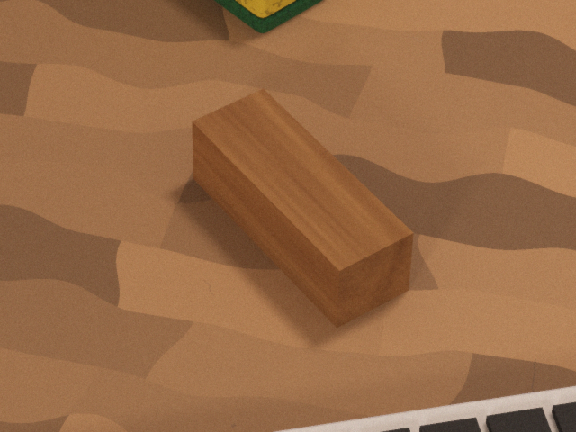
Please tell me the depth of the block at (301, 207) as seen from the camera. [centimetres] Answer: 61 cm.
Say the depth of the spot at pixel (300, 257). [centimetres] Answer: 61 cm.
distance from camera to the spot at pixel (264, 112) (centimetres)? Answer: 64 cm.
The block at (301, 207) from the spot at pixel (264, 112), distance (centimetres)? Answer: 4 cm.
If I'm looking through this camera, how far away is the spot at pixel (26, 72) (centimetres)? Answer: 69 cm.
